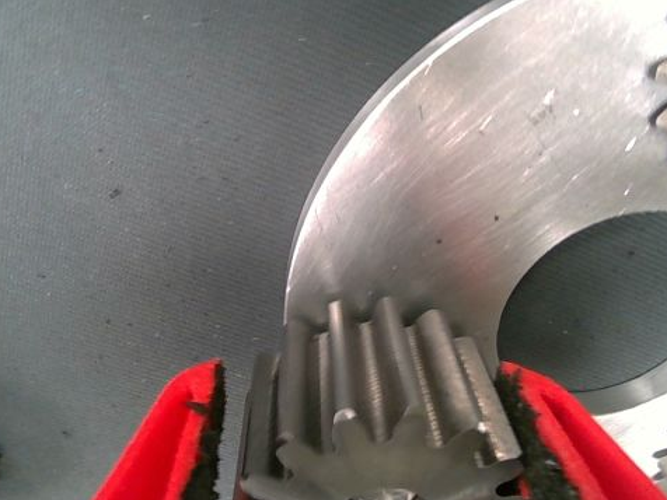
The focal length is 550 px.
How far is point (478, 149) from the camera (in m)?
0.089
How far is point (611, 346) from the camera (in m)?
0.120
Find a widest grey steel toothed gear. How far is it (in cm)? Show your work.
Position in the image: (380, 448)
Opposite edges: (243, 440), (512, 438)
Apparent size = sqrt((512 - 243)^2 + (440 - 438)^2) = 269 px
Physical size: about 4.0 cm
Distance = focal length * physical size / apparent size = 550 * 4.0 / 269 = 8.2 cm
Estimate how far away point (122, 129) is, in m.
0.095
